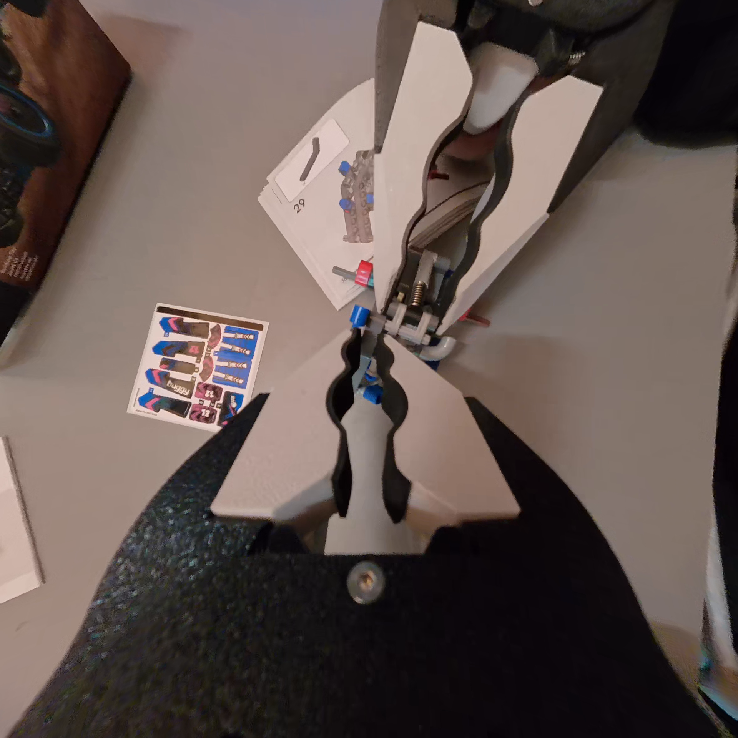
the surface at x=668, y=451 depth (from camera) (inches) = 7.0
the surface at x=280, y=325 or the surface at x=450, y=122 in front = surface at x=450, y=122
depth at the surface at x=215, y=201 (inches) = 8.9
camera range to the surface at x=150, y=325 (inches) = 8.6
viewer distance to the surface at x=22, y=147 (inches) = 7.8
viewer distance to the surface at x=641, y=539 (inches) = 6.8
